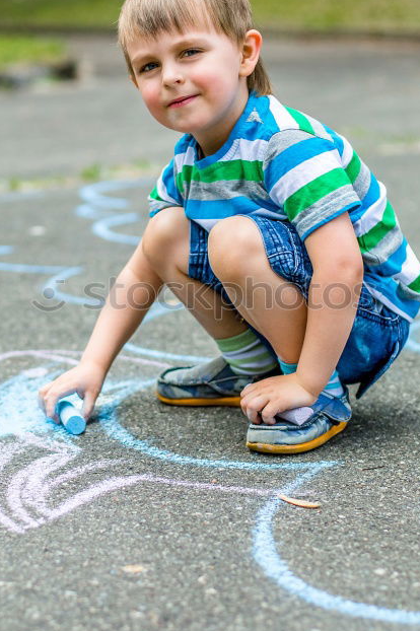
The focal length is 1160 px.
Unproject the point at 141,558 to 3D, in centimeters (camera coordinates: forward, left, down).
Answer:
(188, 11, 39)

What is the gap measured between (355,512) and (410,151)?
4121 millimetres

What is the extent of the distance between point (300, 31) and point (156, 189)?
10.4m

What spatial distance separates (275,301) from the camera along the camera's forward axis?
2253 mm

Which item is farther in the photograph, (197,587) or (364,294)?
(364,294)

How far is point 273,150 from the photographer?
221cm

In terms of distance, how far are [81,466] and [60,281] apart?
1.48 meters

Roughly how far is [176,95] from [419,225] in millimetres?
2267

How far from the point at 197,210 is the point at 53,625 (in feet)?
3.07

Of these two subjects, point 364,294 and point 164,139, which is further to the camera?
point 164,139

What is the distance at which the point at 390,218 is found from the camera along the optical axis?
2325 mm

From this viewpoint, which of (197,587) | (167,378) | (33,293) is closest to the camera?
(197,587)

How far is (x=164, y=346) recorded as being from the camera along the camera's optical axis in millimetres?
3034

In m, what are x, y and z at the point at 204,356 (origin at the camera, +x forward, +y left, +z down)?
(2.95, 0.01, 0.10)

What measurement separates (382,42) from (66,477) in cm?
1025

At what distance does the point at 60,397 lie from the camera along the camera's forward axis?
96.8 inches

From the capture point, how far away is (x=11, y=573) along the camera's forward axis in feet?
6.04

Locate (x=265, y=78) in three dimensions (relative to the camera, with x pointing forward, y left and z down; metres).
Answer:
(2.38, -0.11, -0.49)

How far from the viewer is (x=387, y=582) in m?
1.79

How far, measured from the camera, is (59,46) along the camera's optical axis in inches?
412

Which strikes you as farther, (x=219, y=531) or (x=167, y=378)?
(x=167, y=378)

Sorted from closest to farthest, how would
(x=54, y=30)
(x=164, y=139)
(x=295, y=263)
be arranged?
(x=295, y=263)
(x=164, y=139)
(x=54, y=30)

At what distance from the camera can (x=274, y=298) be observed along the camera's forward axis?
2248 mm
